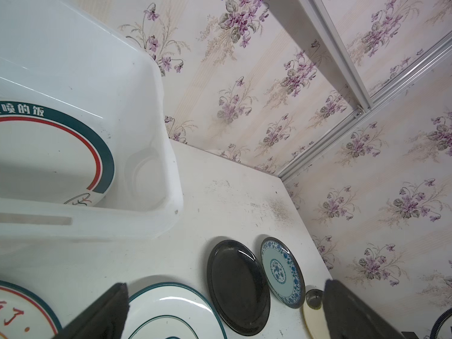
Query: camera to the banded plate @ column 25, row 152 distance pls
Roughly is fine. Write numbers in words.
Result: twenty-six centimetres
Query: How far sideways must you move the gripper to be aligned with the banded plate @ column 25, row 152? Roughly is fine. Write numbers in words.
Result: twenty-six centimetres to the left
